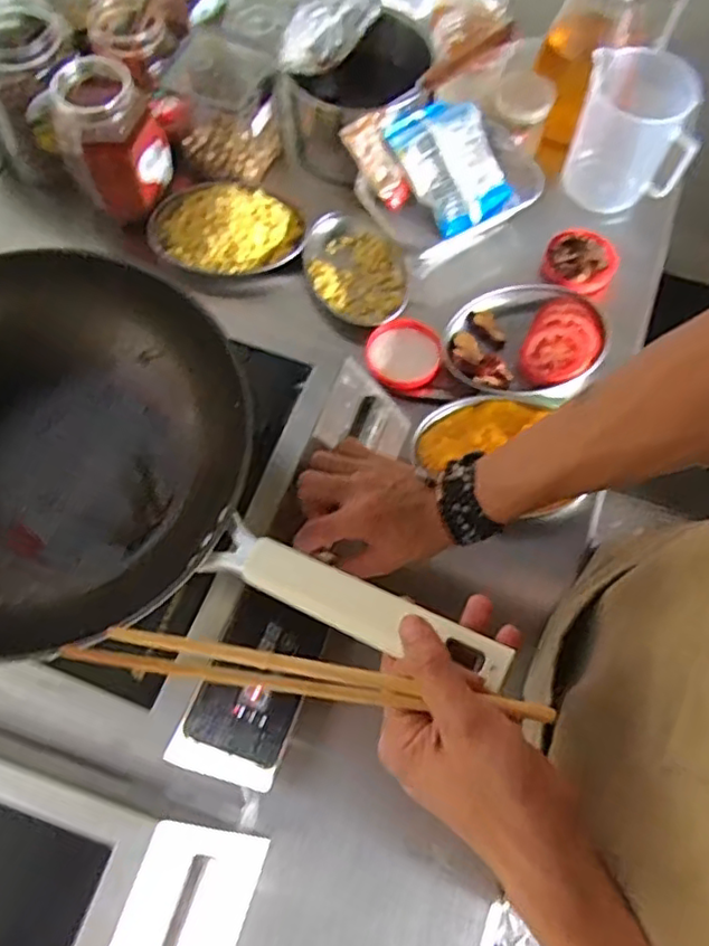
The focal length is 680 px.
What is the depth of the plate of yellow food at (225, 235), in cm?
78.4
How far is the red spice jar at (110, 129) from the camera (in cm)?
75.5
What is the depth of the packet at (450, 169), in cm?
79.1
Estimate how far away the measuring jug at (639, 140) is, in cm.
80.5
